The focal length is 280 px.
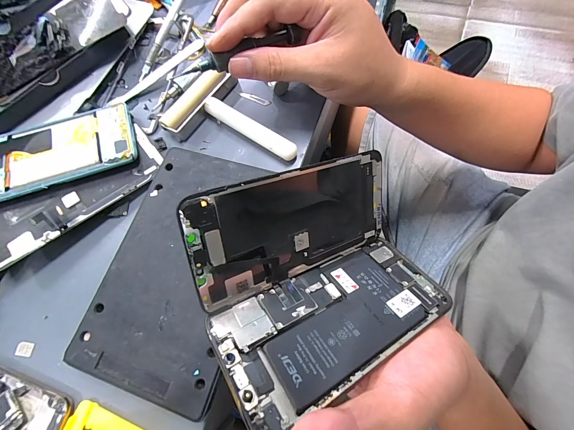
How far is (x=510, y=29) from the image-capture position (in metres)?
1.15

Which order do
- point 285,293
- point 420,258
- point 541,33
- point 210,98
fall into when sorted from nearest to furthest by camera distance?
point 285,293
point 210,98
point 420,258
point 541,33

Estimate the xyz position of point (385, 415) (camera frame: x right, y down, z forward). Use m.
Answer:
(0.047, 0.096, 0.134)

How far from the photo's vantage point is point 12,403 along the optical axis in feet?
0.64

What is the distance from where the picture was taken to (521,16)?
1.17 metres

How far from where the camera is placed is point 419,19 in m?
1.22

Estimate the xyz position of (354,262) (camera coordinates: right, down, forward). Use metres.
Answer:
(0.051, 0.036, 0.212)

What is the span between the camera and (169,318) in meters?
0.20

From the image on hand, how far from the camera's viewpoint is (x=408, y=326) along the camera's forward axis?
0.18 m

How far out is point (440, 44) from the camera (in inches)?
46.76

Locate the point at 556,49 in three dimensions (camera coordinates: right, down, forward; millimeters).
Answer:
(1052, -648, 1088)

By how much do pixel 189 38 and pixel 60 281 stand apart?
26.6cm

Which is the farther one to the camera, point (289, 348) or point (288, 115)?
point (288, 115)

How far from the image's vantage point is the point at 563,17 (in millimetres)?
1146

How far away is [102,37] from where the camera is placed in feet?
0.90

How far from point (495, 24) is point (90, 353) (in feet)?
5.49

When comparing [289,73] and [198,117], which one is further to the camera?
[198,117]

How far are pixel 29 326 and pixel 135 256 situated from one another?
102 mm

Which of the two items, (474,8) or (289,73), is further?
(474,8)

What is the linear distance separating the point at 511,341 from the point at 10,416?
42.2 cm

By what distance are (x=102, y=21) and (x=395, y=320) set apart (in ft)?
1.22

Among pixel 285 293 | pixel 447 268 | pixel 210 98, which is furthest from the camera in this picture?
pixel 447 268

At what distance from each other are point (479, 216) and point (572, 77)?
3.762 feet
